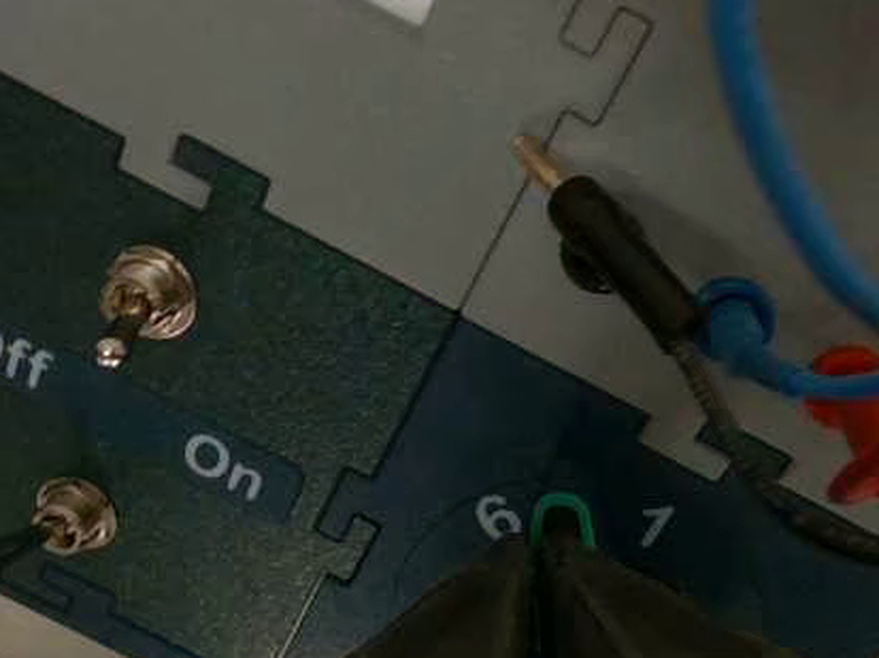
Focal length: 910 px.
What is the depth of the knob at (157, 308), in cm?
15.3
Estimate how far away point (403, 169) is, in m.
0.143
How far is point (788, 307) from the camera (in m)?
0.143
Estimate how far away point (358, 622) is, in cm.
18.5
